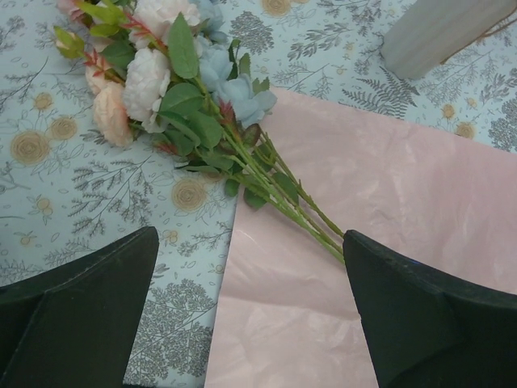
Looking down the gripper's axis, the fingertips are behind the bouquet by 7.3 inches.
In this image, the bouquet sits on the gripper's left.
